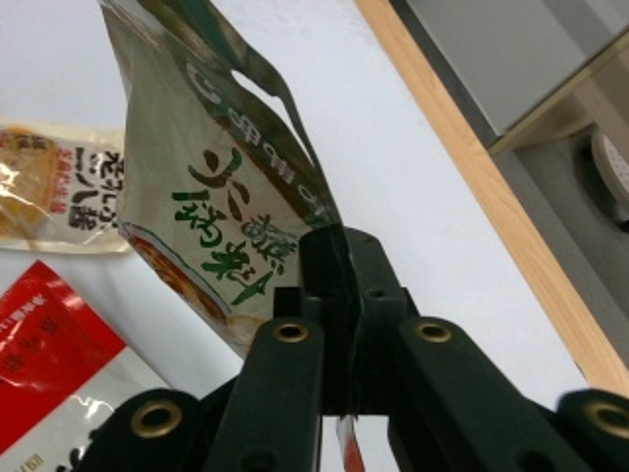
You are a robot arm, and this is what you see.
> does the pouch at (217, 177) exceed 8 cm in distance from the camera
Yep.
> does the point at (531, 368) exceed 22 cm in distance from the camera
Yep.
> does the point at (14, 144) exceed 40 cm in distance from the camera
Nope.
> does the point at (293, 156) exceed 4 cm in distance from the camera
Yep.
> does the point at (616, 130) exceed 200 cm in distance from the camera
Nope.
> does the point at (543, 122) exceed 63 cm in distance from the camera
Yep.
